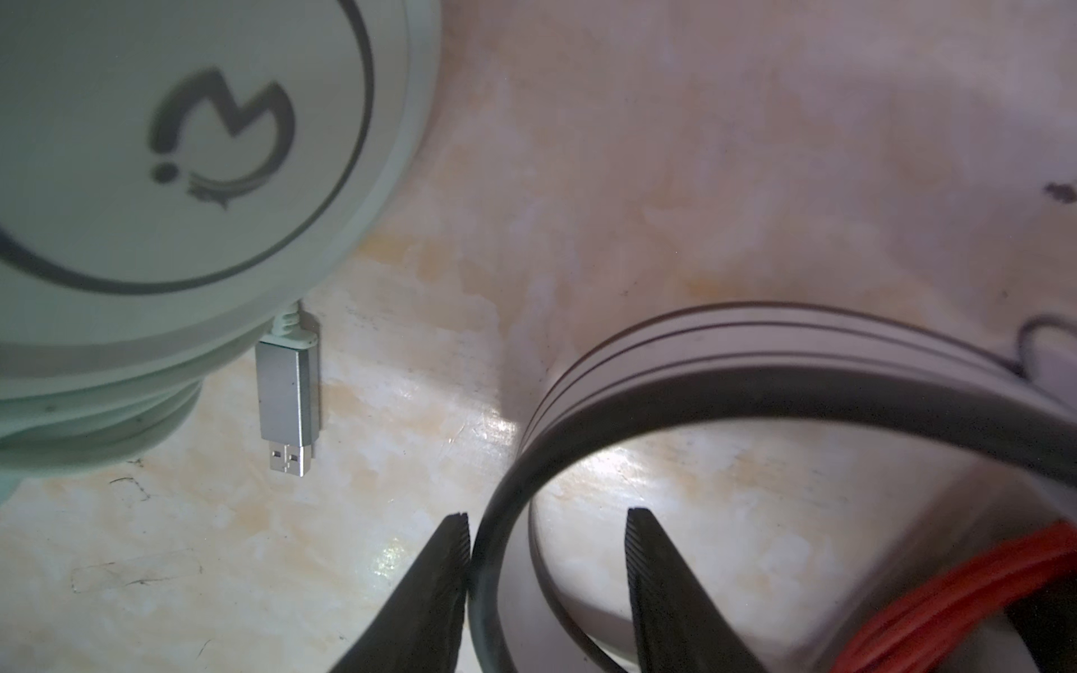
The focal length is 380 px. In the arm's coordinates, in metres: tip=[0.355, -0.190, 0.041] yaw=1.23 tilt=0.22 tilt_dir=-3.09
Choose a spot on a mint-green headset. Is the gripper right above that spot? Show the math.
Mint-green headset: at (174, 146)
Spot straight below the gripper: (548, 458)
Error right in the picture ≈ -0.042 m
Error up in the picture ≈ 0.080 m
Picture right, in the arm's axes = (cos(yaw), sin(yaw)) = (cos(1.23), sin(1.23)) = (0.334, 0.942)
Picture up, in the arm's axes = (-sin(yaw), cos(yaw)) = (-0.942, 0.334)
Move = error right × picture right + error up × picture up = -0.042 × (0.334, 0.942) + 0.080 × (-0.942, 0.334) = (-0.089, -0.013) m
Goal = tip + move = (0.355, -0.190) + (-0.089, -0.013) = (0.266, -0.203) m
Distance to move = √((-0.089)² + (-0.013)²) = 0.090 m
Lined up (within 0.02 m)? 0.090 ≥ 0.02, so no
